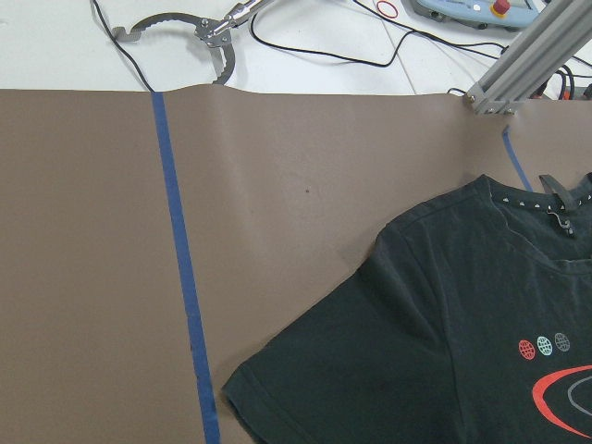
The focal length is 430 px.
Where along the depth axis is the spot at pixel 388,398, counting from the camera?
That's 336 mm.
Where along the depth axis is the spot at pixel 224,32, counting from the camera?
That's 573 mm.
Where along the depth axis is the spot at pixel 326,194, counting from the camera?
That's 407 mm.
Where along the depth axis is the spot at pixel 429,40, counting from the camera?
That's 756 mm.
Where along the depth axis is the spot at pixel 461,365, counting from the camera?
That's 359 mm.
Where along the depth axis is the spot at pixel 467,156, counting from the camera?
That's 491 mm.
